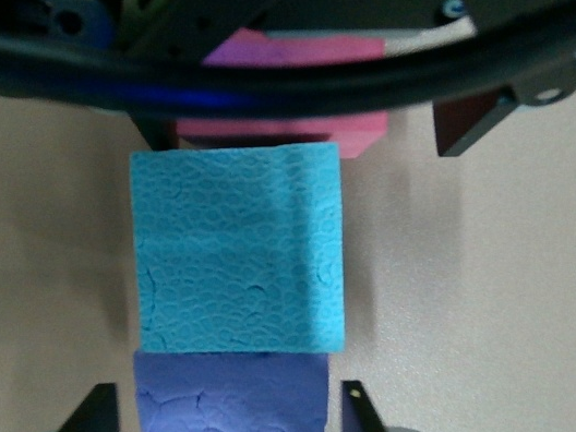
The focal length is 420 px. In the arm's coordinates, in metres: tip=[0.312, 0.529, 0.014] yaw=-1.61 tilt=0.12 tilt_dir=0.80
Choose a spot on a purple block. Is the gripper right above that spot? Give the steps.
Purple block: at (235, 421)
Going straight down, the gripper lands at: (230, 391)
Gap right in the image: about 0.007 m
Gap up in the image: about 0.007 m (measured parallel to the ground, though from here the point appears below the landing spot)
Image right, in the arm's axes = (cos(yaw), sin(yaw)) = (cos(-1.61), sin(-1.61)) = (-0.039, -0.999)
Image up, in the arm's axes = (-sin(yaw), cos(yaw)) = (0.999, -0.039)
Move = gap right * image right + gap up * image up = 0.007 * (-0.039, -0.999) + 0.007 * (0.999, -0.039) = (0.007, -0.007) m
New position = tip + move = (0.312, 0.529) + (0.007, -0.007) = (0.319, 0.522) m
Distance to move = sqrt(0.007^2 + (-0.007)^2) = 0.010 m
Lined up (within 0.02 m)? 0.010 < 0.02, so yes
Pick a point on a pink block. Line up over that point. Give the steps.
Pink block: at (249, 49)
Going straight down, the gripper lands at: (230, 391)
Gap right in the image: about 0.013 m
Gap up in the image: about 0.115 m
Image right, in the arm's axes = (cos(yaw), sin(yaw)) = (cos(-1.61), sin(-1.61)) = (-0.039, -0.999)
Image up, in the arm's axes = (-sin(yaw), cos(yaw)) = (0.999, -0.039)
Move = gap right * image right + gap up * image up = 0.013 * (-0.039, -0.999) + 0.115 * (0.999, -0.039) = (0.114, -0.017) m
New position = tip + move = (0.312, 0.529) + (0.114, -0.017) = (0.426, 0.512) m
Distance to move = sqrt(0.114^2 + (-0.017)^2) = 0.115 m
Lined up to begin with (within 0.02 m)? 0.115 >= 0.02, so no
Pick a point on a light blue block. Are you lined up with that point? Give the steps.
Light blue block: at (239, 225)
Going straight down, the gripper lands at: (230, 391)
Gap right in the image: about 0.009 m
Gap up in the image: about 0.065 m
Image right, in the arm's axes = (cos(yaw), sin(yaw)) = (cos(-1.61), sin(-1.61)) = (-0.039, -0.999)
Image up, in the arm's axes = (-sin(yaw), cos(yaw)) = (0.999, -0.039)
Move = gap right * image right + gap up * image up = 0.009 * (-0.039, -0.999) + 0.065 * (0.999, -0.039) = (0.065, -0.012) m
New position = tip + move = (0.312, 0.529) + (0.065, -0.012) = (0.377, 0.517) m
Distance to move = sqrt(0.065^2 + (-0.012)^2) = 0.066 m
Lined up (within 0.02 m)? 0.066 >= 0.02, so no
